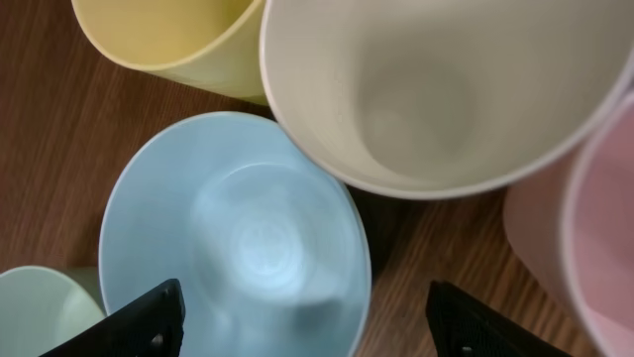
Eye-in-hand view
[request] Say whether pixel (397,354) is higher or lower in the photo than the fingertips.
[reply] Lower.
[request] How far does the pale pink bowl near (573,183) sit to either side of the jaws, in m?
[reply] Right by 0.05 meters.
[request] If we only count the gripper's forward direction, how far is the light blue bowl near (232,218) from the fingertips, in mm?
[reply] 79 millimeters.
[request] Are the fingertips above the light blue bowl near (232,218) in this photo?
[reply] No.
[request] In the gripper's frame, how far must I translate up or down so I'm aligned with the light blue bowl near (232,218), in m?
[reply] Down by 0.02 meters.
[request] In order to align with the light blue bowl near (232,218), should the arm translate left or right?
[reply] Left.
